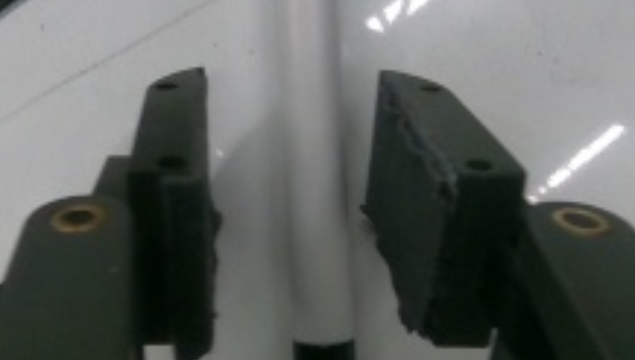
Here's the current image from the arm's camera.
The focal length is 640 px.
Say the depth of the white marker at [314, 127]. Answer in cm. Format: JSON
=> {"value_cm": 9.6}
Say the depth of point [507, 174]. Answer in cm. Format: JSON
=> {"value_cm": 7.7}
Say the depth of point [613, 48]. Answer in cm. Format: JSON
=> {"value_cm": 11.7}
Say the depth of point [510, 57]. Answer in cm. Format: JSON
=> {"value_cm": 11.4}
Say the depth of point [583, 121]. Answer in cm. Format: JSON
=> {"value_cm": 11.6}
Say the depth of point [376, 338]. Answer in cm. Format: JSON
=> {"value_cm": 10.8}
